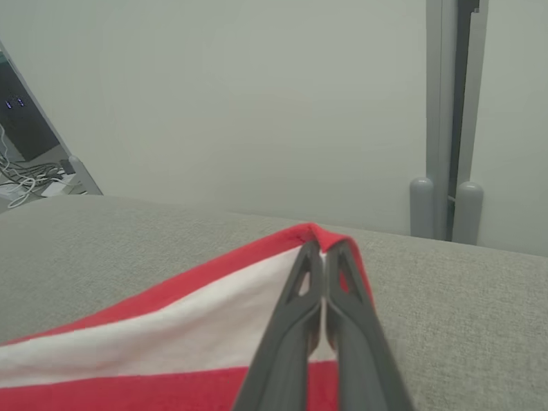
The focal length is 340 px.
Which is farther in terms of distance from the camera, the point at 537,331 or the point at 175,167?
the point at 175,167

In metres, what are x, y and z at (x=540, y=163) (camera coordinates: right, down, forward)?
(0.357, -0.057, 0.416)

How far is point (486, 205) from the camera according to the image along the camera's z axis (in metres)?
0.49

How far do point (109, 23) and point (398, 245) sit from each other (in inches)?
27.17

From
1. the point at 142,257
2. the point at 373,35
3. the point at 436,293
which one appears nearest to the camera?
the point at 436,293

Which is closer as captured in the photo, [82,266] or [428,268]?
[428,268]

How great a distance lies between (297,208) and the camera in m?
0.72

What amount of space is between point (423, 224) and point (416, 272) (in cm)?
37.5

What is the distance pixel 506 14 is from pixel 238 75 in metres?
0.40

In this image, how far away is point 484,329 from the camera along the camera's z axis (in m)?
0.17

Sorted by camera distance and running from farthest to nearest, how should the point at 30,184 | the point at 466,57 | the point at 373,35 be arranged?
the point at 30,184, the point at 373,35, the point at 466,57

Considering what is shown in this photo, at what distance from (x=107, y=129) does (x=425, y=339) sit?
906mm

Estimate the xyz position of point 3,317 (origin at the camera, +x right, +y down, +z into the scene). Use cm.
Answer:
(-21.1, 8.8, 28.6)

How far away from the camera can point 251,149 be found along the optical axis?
2.247 ft

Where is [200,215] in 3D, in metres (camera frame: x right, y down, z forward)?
(-0.075, 0.011, 0.365)

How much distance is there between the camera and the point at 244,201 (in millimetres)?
797

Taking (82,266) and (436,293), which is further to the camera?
(82,266)

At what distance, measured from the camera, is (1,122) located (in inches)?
70.99

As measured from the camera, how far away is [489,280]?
0.20m

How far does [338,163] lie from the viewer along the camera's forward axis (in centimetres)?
59.6

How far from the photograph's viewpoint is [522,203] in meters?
0.46

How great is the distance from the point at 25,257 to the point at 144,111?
48.9cm

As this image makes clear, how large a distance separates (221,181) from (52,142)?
1.68 m
